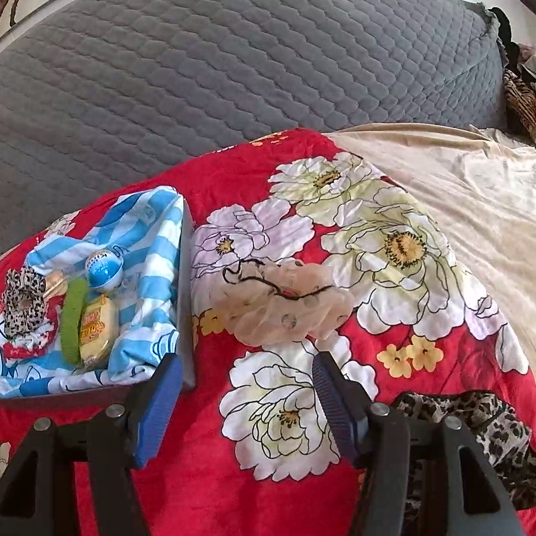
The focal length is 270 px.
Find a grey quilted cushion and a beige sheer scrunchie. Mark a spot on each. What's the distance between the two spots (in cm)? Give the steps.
Grey quilted cushion: pixel (209, 95), depth ≈ 46.1 cm
Beige sheer scrunchie: pixel (282, 311), depth ≈ 14.6 cm
Offset in the image plane ≈ 44.5 cm
Depth offset = 46.1 − 14.6 = 31.5 cm
Total distance = √(offset in the image plane² + depth offset²) = √(44.5² + 31.5²) = 54.5 cm
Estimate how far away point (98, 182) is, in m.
0.523
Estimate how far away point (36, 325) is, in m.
0.233
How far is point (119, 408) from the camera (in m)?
0.074
